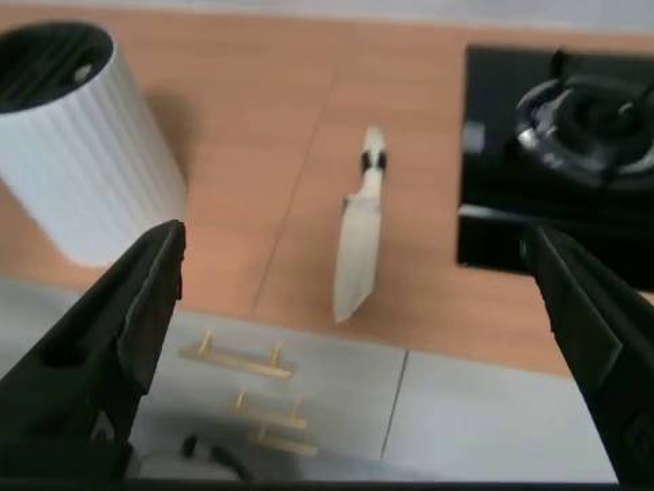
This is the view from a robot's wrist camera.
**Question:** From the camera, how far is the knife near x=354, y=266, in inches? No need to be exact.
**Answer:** 18 in

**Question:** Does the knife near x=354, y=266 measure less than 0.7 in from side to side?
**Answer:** no

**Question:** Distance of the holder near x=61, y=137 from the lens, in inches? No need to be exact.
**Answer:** 14 in

